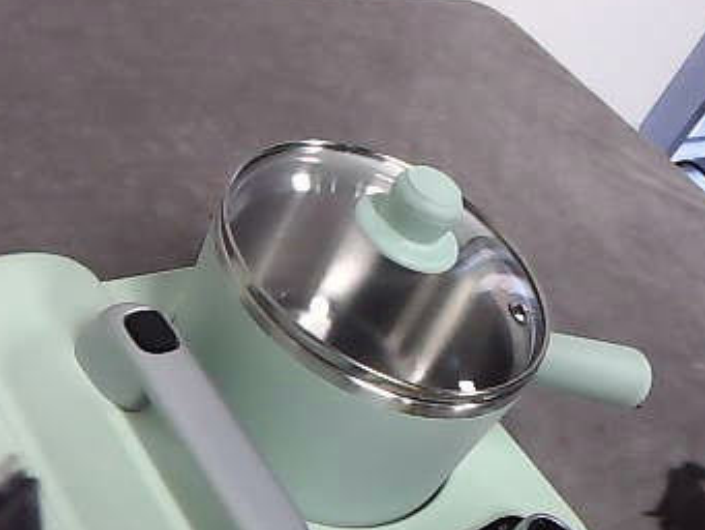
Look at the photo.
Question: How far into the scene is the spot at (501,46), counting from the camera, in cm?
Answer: 106.4 cm.

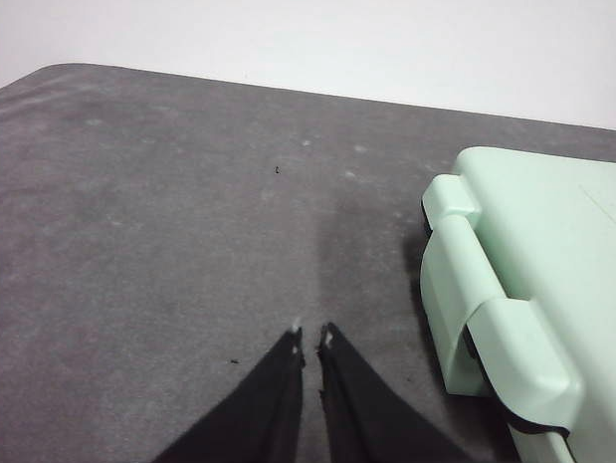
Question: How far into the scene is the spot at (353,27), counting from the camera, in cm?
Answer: 64.3 cm.

